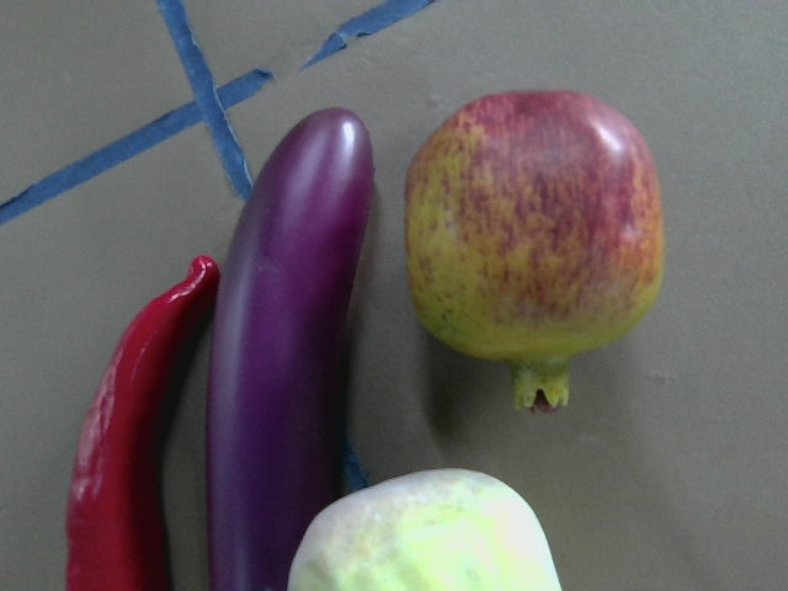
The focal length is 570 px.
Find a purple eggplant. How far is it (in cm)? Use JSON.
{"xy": [288, 273], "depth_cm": 17.3}
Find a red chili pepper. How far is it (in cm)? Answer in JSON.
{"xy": [116, 530], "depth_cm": 18.9}
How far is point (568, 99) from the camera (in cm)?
14.1
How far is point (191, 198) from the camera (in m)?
0.226
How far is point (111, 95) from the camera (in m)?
0.238
